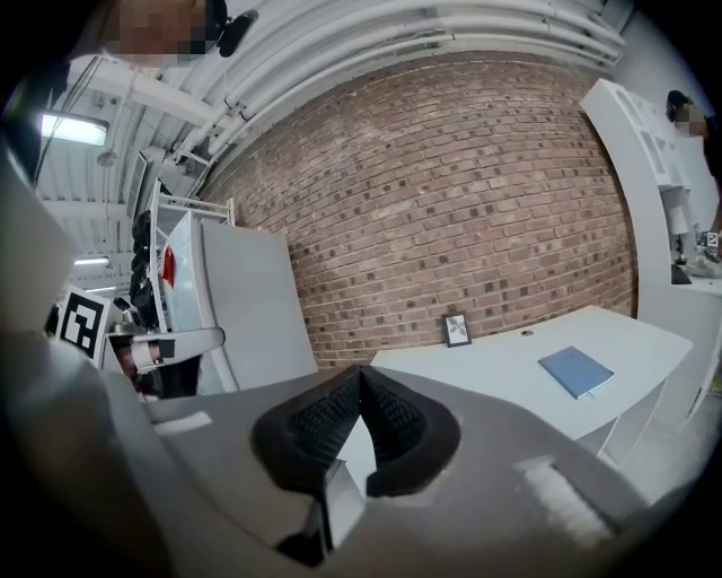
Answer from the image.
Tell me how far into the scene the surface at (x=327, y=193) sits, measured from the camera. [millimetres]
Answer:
Its depth is about 879 mm.
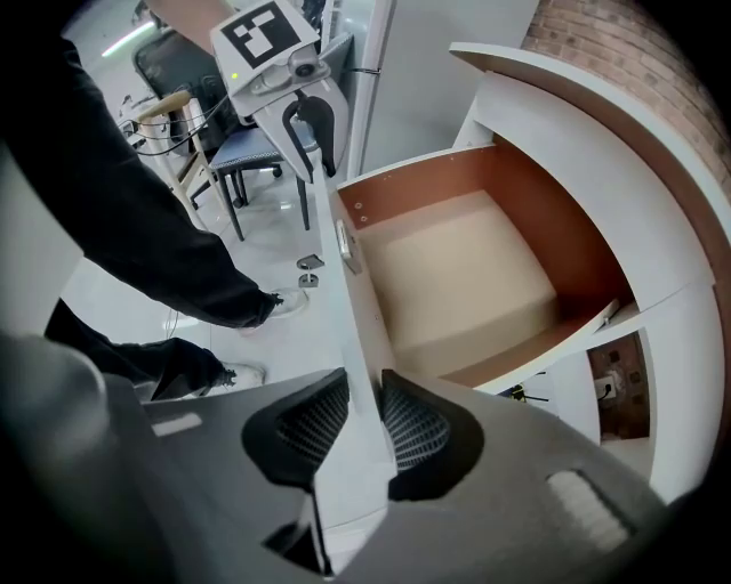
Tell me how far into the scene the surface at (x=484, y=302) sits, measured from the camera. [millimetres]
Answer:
Its depth is about 212 mm.
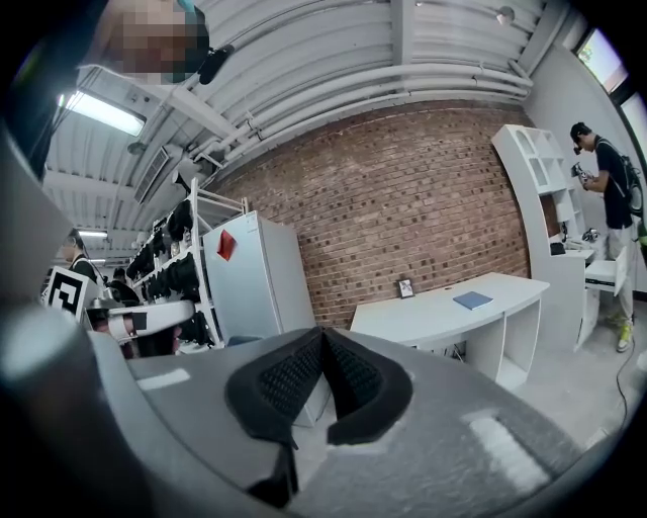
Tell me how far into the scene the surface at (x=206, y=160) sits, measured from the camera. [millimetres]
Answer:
Its depth is about 1370 mm.
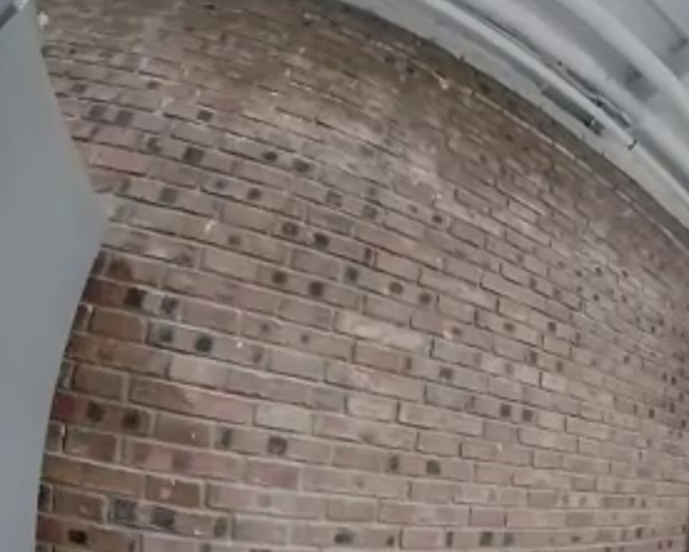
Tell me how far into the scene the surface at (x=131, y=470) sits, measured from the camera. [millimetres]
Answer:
Its depth is about 645 mm.
